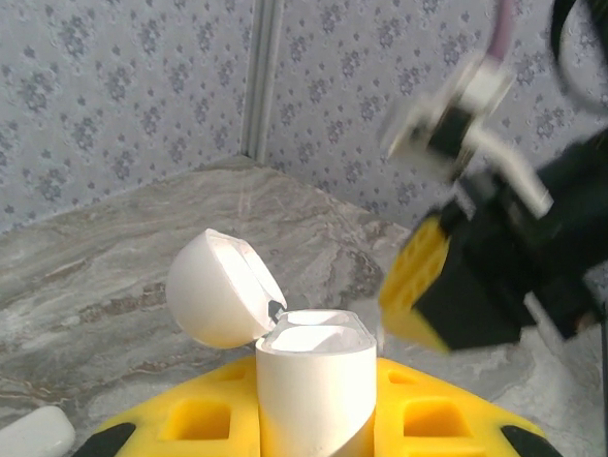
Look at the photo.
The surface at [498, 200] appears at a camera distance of 17.9cm.
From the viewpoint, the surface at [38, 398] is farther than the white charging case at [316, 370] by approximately 28.3cm.
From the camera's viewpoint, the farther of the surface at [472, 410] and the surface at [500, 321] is the surface at [500, 321].
